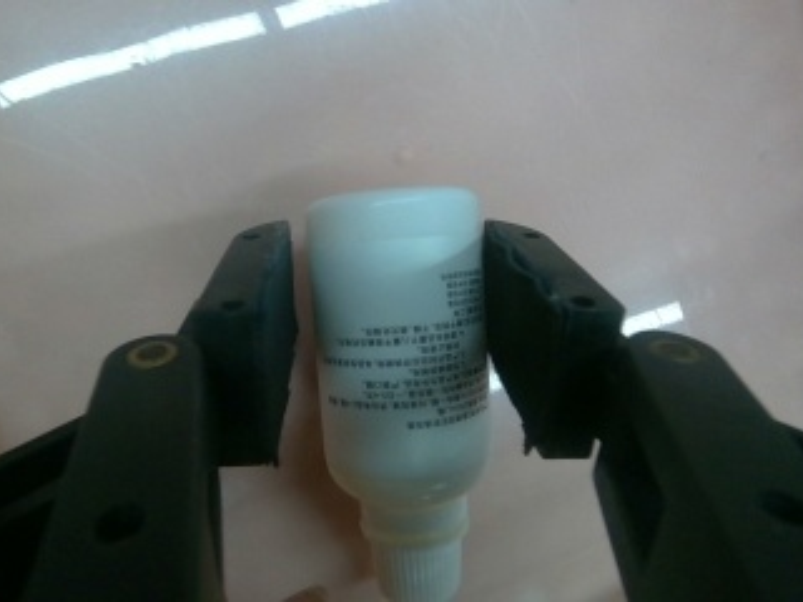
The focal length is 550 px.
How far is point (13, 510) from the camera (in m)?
0.063
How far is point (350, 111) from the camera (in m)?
0.111
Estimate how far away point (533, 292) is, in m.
0.081
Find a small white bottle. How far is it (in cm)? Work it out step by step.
Pixel: (400, 364)
Opposite edges: (323, 398), (488, 392)
Size in pixels = √((488 - 323)² + (398 - 392)²) = 165 px
Actual size ≈ 2.9 cm
Distance from the camera = focal length × actual size / size in pixels = 550 × 2.9 / 165 = 9.7 cm
